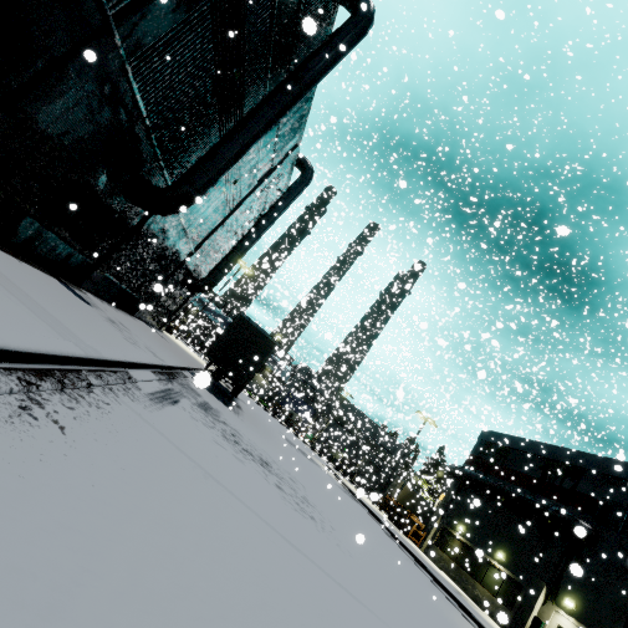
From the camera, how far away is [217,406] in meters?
17.0

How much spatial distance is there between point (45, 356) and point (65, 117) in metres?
6.52

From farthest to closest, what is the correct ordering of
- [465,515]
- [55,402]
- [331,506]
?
[465,515], [331,506], [55,402]

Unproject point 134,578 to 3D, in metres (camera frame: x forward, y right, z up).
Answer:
(2.97, -1.28, -1.87)

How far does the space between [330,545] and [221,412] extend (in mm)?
8180

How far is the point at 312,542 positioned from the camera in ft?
27.1

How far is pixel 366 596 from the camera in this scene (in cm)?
772

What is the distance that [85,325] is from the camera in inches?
337

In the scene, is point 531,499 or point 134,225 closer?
point 134,225

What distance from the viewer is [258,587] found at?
4.44m

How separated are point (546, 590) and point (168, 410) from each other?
23.8m

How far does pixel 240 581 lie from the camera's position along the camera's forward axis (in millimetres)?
4254

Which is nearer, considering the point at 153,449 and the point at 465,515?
the point at 153,449

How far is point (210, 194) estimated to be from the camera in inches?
757

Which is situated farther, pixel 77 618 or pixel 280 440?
pixel 280 440

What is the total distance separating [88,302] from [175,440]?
7.66m

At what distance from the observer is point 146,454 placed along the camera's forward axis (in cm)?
534

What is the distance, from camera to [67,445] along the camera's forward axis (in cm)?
389

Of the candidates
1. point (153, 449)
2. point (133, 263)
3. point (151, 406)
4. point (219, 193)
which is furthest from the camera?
point (219, 193)

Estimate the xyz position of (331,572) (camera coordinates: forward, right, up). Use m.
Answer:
(7.33, 0.28, -4.46)

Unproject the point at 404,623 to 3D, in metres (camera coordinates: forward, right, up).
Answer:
(8.16, 1.71, -5.86)

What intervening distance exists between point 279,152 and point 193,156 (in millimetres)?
9910

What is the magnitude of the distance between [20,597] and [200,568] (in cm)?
197
